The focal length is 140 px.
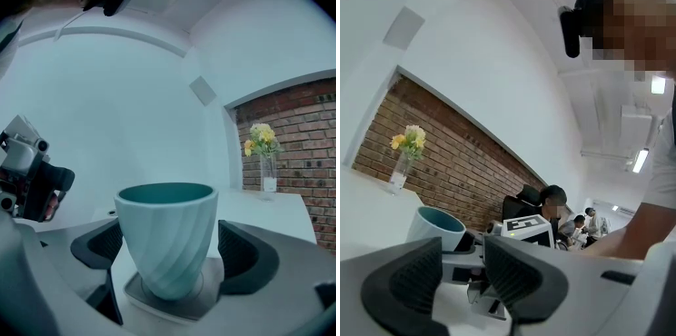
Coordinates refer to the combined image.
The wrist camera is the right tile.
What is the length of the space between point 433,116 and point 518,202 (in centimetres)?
113.1

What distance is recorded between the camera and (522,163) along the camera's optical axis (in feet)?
5.974

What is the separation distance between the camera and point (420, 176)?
0.861 metres

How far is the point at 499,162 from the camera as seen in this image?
149.2cm

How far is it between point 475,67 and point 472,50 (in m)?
0.147

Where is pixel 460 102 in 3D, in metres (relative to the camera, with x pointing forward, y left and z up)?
(0.882, 0.314, 0.476)

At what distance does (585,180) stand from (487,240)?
18.313 ft

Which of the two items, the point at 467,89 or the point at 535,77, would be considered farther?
the point at 535,77

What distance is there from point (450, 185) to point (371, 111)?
81.1 cm

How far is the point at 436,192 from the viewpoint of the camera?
987 millimetres

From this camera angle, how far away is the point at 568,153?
109.72 inches

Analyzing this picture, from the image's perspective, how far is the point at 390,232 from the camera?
221 millimetres

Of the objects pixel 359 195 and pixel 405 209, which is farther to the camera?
pixel 405 209

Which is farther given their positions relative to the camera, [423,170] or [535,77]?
[535,77]

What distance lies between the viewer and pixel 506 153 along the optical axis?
155.5 cm

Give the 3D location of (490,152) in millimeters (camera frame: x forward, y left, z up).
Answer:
(1364, 171, 160)

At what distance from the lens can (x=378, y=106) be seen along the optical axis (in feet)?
1.851
